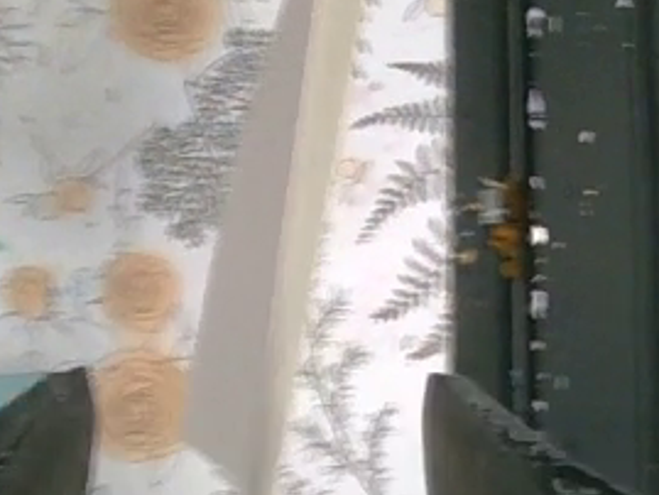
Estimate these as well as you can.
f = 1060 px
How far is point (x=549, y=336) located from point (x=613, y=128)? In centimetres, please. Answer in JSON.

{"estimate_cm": 8.5}

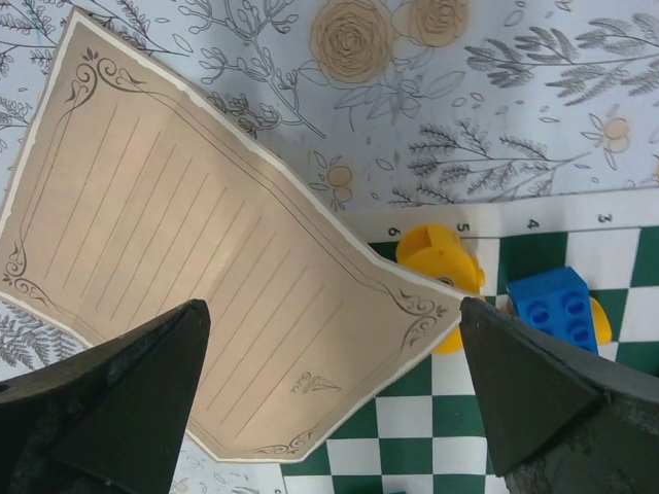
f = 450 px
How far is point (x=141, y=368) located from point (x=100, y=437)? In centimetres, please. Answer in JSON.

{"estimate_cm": 1.9}

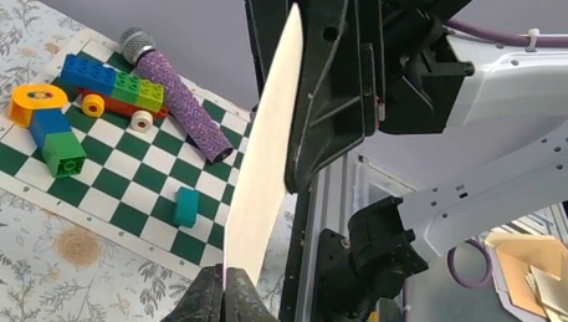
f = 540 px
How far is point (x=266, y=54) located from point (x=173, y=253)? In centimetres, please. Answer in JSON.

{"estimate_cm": 36.1}

